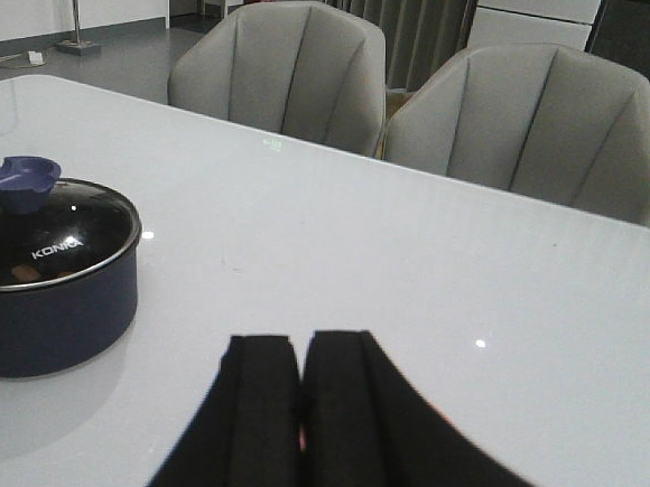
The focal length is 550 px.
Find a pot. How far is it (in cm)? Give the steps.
Location: (36, 259)
Opposite edges: (36, 157), (36, 375)
Size in the image = 375 - 157 = 218 px
Actual size ~ 16.7 cm
Depth = focal length * actual size / size in the image = 550 * 16.7 / 218 = 42.1 cm
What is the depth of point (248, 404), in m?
0.09
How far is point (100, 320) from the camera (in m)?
0.42
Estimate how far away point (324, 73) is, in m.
1.13
